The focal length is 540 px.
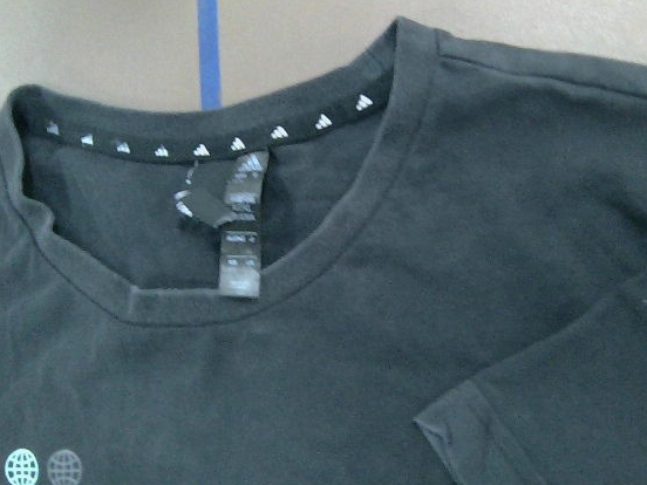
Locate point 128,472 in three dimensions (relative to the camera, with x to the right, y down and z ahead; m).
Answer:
(-0.081, 0.096, 0.228)

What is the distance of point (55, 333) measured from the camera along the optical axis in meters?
0.244

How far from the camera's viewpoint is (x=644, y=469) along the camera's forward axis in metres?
0.176

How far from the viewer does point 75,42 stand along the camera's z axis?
0.891 ft

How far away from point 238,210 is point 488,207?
9.9cm

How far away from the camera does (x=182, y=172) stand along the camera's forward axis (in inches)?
9.59

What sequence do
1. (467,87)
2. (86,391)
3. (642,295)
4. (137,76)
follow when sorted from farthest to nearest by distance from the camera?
1. (137,76)
2. (86,391)
3. (467,87)
4. (642,295)

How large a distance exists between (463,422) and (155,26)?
0.734 ft

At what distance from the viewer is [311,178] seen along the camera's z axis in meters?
0.225

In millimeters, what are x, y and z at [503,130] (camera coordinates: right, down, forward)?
(69, -43, 206)

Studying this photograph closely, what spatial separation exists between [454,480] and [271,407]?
0.074 m

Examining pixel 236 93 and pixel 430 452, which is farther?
pixel 236 93

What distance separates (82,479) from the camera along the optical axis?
0.764 ft

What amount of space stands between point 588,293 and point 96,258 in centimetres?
20.5

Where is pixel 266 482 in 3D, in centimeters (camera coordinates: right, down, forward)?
(-2.2, 9.4, 21.3)

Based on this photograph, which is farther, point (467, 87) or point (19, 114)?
point (19, 114)

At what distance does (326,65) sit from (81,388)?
177 millimetres

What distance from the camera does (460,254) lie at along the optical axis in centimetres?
20.6

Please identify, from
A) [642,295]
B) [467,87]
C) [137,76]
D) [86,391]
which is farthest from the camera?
[137,76]

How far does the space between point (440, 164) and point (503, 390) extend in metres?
0.088

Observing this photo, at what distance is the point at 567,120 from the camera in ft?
0.656

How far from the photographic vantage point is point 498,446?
19.1 cm
